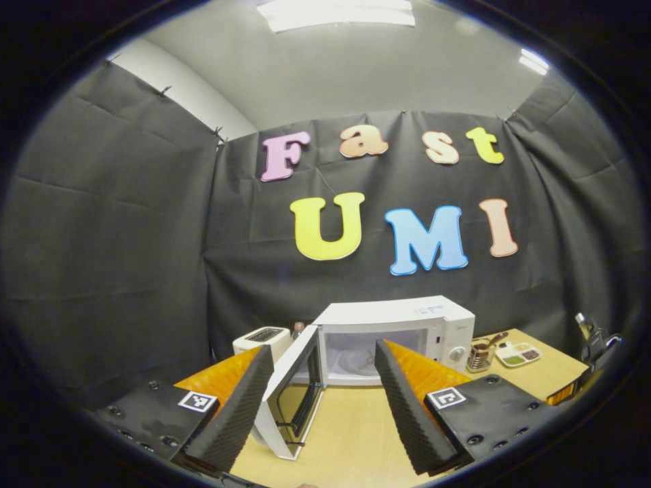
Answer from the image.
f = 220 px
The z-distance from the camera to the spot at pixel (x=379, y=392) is 47.9 centimetres.
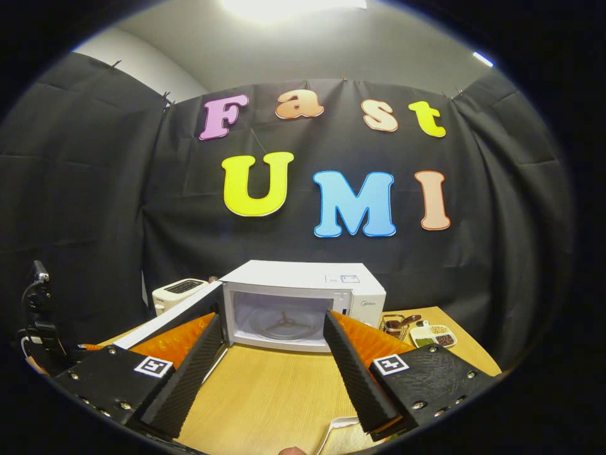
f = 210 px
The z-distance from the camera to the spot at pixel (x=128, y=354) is 4.9 centimetres.
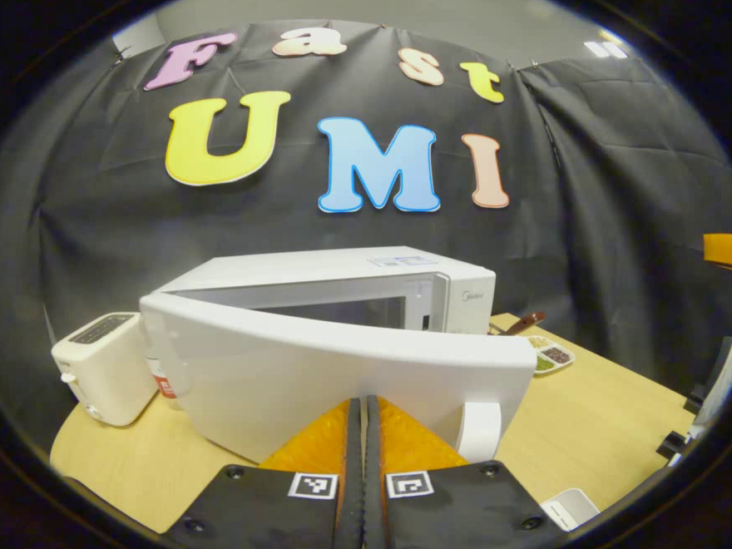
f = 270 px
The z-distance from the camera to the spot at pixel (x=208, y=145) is 53.2 centimetres.
